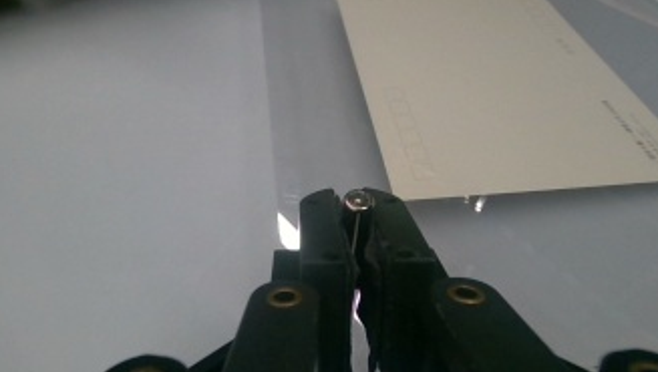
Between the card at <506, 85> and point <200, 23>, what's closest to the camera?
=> The card at <506, 85>.
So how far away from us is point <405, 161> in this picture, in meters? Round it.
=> 0.20m.
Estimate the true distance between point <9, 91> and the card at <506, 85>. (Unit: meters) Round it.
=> 0.28m.
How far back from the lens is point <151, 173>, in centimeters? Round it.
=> 20cm.
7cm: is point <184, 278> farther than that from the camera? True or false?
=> True.
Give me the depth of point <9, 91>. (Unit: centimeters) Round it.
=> 24cm.
